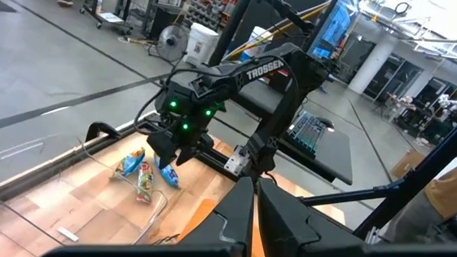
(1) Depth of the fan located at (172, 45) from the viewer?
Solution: 377.7 cm
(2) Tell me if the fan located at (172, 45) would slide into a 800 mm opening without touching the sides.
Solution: Yes
